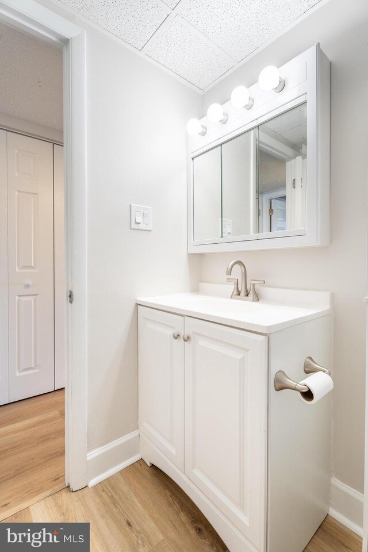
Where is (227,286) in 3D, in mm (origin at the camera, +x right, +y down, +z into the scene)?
(255, 58, 1558)

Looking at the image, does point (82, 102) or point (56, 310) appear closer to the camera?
point (82, 102)

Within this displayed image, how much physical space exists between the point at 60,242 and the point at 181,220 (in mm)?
1206

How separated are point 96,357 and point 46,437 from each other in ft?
2.63

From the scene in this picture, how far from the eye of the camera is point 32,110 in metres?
1.91

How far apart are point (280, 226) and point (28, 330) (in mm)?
1986

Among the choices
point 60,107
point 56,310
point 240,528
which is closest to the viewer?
point 240,528

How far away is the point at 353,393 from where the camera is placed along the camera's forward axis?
1.07 m

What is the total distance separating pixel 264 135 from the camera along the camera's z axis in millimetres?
1270

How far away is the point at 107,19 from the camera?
3.96 feet

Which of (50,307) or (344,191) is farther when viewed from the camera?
(50,307)

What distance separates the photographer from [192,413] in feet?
3.50

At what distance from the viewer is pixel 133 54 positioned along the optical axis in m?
1.38

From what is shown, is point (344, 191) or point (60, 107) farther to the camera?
point (60, 107)

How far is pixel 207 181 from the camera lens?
1.58 metres

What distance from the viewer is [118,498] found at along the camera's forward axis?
1.16m

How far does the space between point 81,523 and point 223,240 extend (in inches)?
54.1

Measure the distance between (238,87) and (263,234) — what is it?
705 mm

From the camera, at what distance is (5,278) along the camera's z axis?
1.99 metres

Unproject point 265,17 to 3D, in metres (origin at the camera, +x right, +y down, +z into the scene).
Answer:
(0.36, -1.14, 1.18)

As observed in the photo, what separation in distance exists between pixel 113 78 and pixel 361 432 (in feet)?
6.27

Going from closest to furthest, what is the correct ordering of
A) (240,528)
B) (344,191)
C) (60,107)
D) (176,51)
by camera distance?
(240,528), (344,191), (176,51), (60,107)

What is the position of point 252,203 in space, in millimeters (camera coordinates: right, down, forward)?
(343, -363, 1350)
